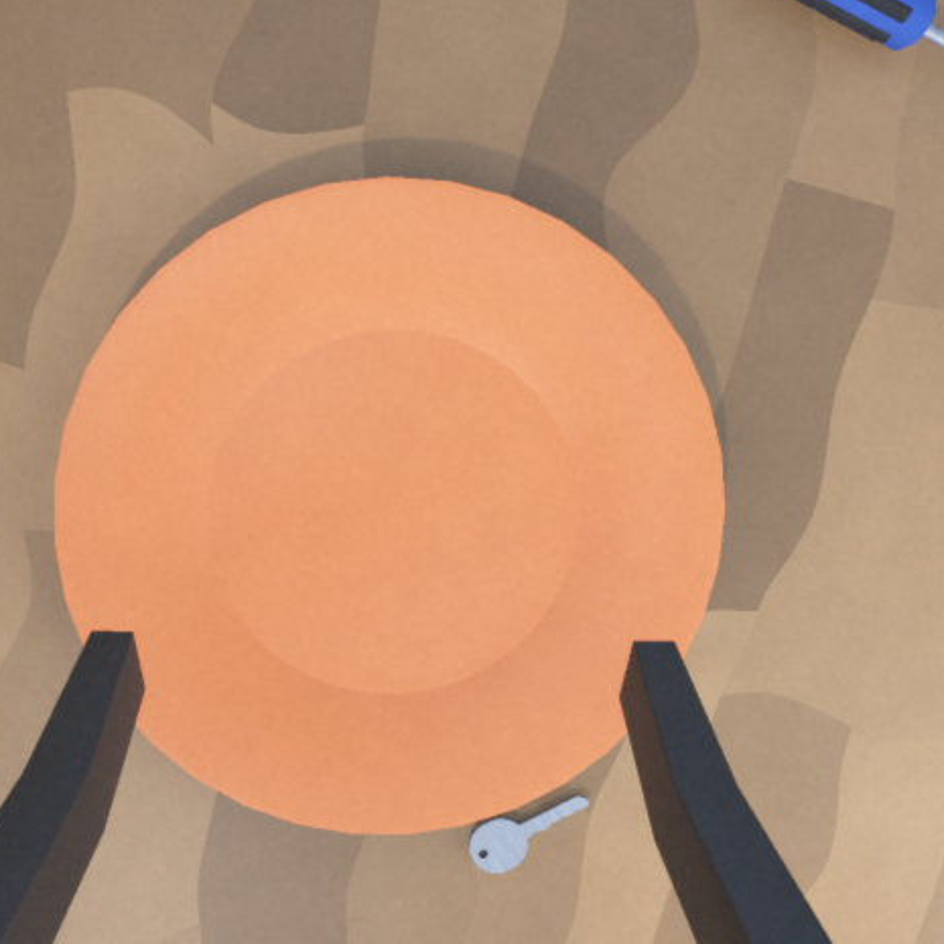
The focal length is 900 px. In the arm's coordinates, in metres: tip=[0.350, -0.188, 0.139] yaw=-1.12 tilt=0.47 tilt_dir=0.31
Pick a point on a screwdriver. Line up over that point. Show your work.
Screwdriver: pixel (884, 13)
Going straight down, the gripper lands at: (349, 455)
Error right in the picture ≈ 0.182 m
Error up in the picture ≈ 0.158 m
Picture right, in the arm's axes = (cos(yaw), sin(yaw)) = (cos(-1.12), sin(-1.12)) = (0.436, -0.900)
Picture up, in the arm's axes = (-sin(yaw), cos(yaw)) = (0.900, 0.436)
Move = error right × picture right + error up × picture up = 0.182 × (0.436, -0.900) + 0.158 × (0.900, 0.436) = (0.222, -0.095) m
New position = tip + move = (0.350, -0.188) + (0.222, -0.095) = (0.572, -0.283) m
Length of the move = √(0.222² + (-0.095)²) = 0.241 m
Lined up before moving (within 0.02 m)? 0.241 ≥ 0.02, so no
